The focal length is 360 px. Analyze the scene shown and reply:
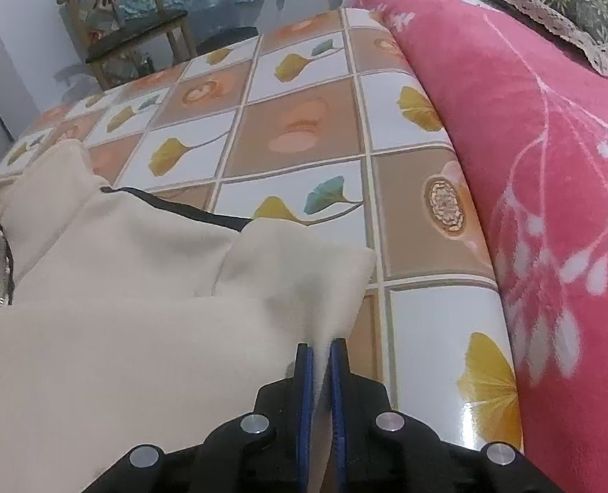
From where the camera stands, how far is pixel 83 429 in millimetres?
117

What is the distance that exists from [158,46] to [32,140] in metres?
1.53

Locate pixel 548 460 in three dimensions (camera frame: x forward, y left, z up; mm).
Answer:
(90, -89, -77)

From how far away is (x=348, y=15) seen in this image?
1.127ft

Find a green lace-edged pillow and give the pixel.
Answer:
(584,9)

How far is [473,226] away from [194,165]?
19.3cm

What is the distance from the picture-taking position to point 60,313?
0.499 ft

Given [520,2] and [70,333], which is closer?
[70,333]

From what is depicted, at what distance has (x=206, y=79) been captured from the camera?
0.35 metres

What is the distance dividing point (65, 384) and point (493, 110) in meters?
0.28

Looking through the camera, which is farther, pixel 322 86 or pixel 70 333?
pixel 322 86

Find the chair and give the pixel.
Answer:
[129, 20]

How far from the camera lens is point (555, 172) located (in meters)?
0.14

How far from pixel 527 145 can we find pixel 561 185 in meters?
0.03

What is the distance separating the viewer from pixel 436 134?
0.689ft

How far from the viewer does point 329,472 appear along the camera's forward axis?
0.10m

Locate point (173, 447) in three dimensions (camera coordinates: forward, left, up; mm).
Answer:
(114, 50, -75)

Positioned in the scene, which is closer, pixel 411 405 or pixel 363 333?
pixel 411 405

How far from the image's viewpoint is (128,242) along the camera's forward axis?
0.19 meters

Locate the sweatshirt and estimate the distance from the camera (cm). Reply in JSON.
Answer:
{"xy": [88, 323], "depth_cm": 14.7}
